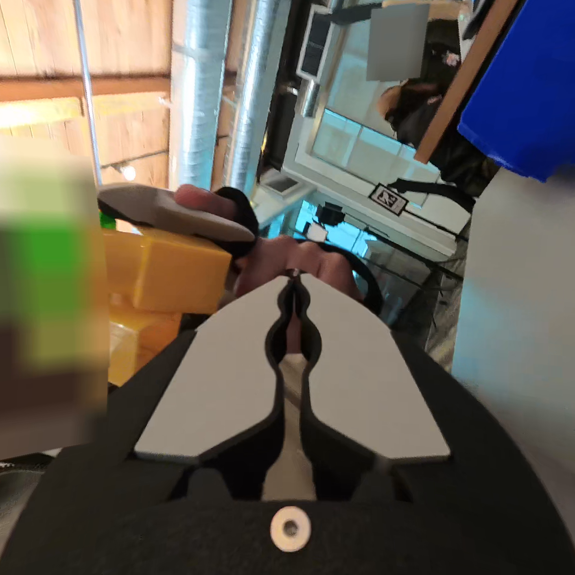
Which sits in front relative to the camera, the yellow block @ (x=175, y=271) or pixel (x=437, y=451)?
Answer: Pixel (x=437, y=451).
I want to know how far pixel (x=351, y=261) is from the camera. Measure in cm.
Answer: 21.1 cm.
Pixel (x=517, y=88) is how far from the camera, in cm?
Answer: 22.1 cm.
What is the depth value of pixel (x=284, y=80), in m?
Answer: 4.558 m.
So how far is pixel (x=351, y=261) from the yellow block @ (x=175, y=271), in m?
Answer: 0.113 m.
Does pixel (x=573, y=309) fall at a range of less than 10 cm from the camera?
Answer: Nope.
